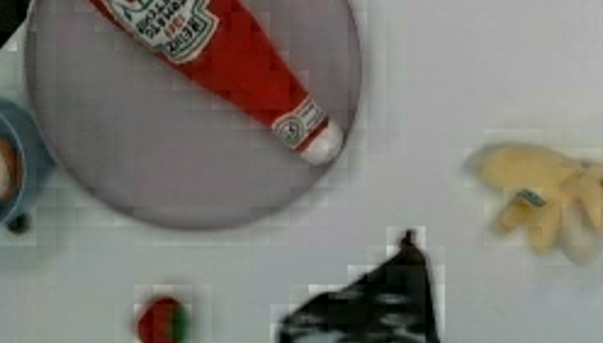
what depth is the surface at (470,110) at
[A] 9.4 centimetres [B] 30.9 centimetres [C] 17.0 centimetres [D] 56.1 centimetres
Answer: D
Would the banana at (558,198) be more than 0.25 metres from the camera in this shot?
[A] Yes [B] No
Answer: A
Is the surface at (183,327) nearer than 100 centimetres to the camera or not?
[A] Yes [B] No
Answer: A
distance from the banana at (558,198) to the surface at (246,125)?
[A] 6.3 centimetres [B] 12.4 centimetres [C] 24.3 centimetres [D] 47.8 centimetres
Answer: C
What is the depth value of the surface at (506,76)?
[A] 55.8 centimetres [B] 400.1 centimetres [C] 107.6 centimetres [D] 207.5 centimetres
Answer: A
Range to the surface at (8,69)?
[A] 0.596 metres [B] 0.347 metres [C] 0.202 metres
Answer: A
